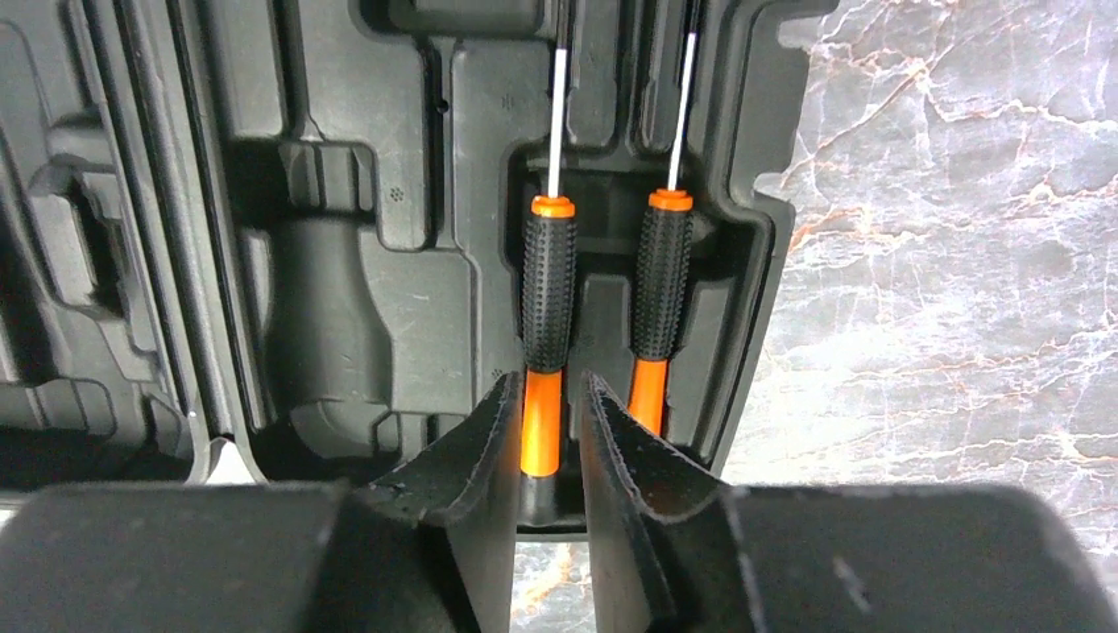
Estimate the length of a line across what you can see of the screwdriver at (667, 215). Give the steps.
Physical span: about 1.1 cm
Edge pixels: (645, 213), (689, 218)
Span in the image = sqrt((689 - 645)^2 + (218 - 213)^2) = 44 px
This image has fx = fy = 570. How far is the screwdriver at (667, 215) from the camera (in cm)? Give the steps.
Depth = focal length * physical span / span in the image = 570 * 1.1 / 44 = 14.2 cm
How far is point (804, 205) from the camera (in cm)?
16.6
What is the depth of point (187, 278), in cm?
14.8
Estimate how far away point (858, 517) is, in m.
0.03
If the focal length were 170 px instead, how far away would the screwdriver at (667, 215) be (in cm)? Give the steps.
Depth = focal length * physical span / span in the image = 170 * 1.1 / 44 = 4.3 cm
